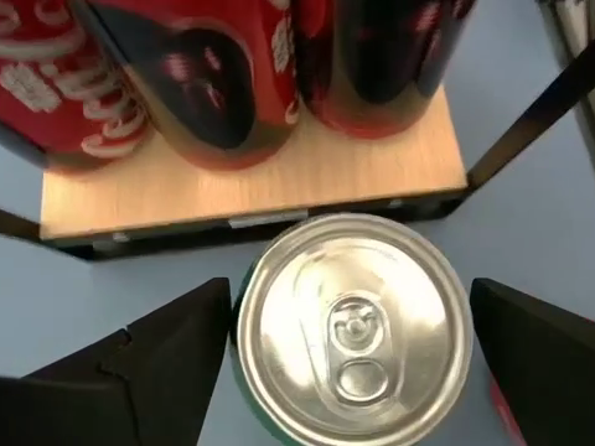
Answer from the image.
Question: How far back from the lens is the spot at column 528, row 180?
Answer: 22 centimetres

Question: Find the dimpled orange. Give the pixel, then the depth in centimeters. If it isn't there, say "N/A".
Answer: N/A

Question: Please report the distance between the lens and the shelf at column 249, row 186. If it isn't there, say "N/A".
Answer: 18 centimetres

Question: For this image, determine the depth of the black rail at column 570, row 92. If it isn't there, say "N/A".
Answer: 11 centimetres

